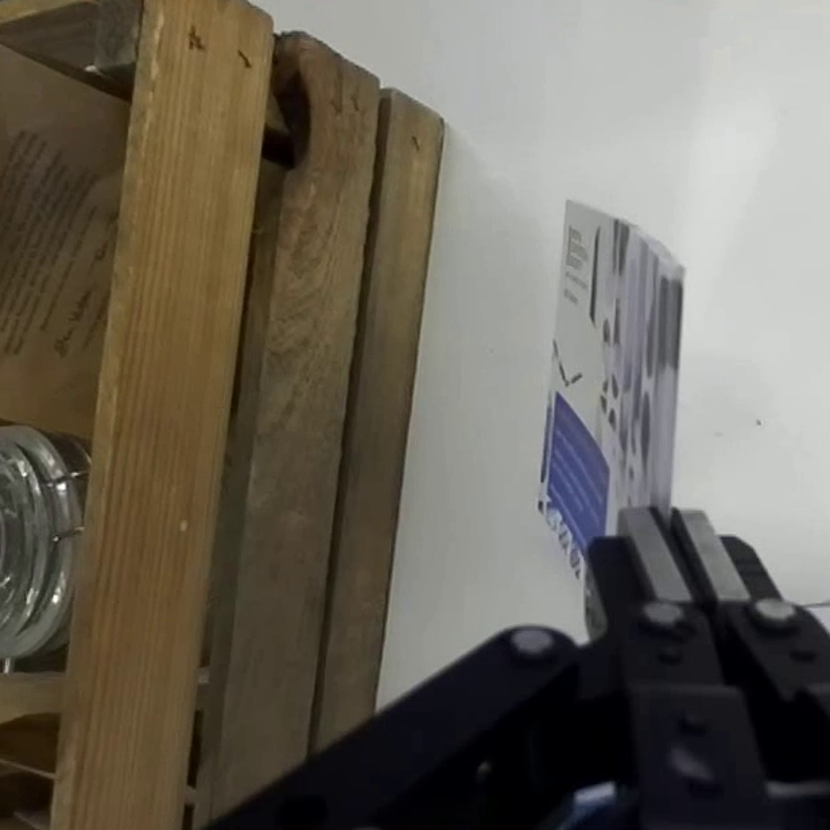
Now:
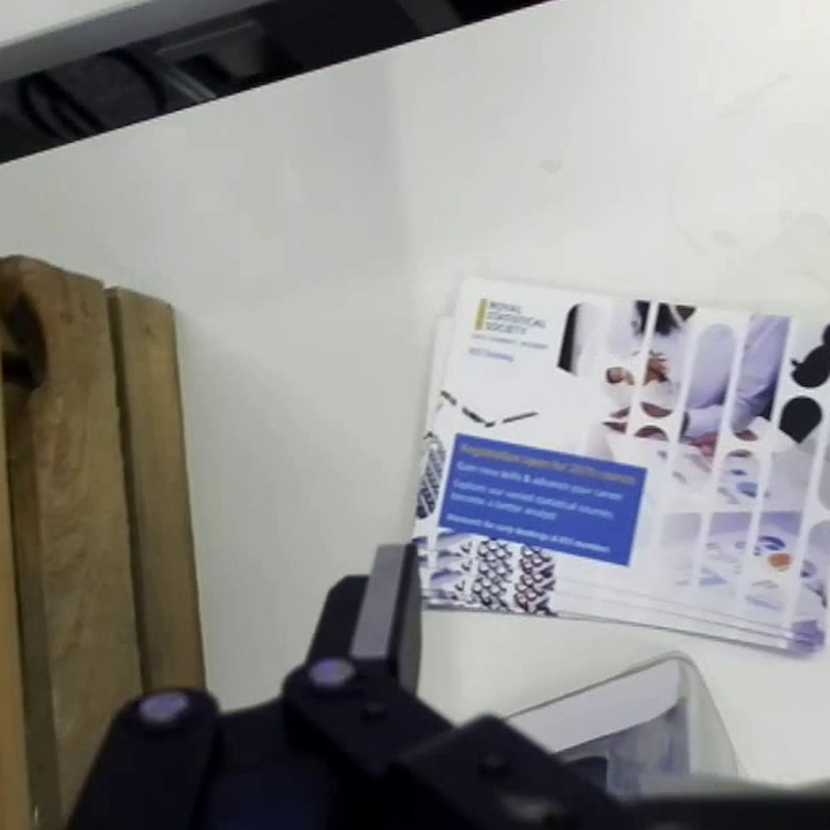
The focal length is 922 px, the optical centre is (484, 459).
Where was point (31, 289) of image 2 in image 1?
[307, 68]
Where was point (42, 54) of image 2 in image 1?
out of view
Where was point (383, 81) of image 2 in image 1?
out of view
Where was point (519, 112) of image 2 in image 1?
out of view
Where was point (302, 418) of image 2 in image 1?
[546, 257]
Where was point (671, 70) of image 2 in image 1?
out of view
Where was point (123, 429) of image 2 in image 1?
[370, 232]
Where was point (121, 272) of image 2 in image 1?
[406, 81]
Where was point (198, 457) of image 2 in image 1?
[438, 280]
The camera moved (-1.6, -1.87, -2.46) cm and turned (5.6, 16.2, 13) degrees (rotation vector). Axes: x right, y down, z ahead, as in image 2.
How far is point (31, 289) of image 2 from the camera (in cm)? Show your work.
Match in image 1: (307, 68)
Lens distortion: small
Corrected for the turn = (307, 68) rotated by (-5.6, -16.2, -13) degrees = (-57, 216)
Shift in x = -57 - 31 = -88 px
Pixels from centre = -57 - 484 = -541 px
Depth = (focal length * move right - pixels from centre * move ahead) / shift = (922 * (-1.6) - (-541) * (-2.46)) / (-88) = (-1475.2 - 1330.86) / (-88) = -2806.06 / (-88) = 31.9 cm
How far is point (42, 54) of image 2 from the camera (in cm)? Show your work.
Match in image 1: out of view, so can't triangulate
Depth by eye ~ 42.6 cm
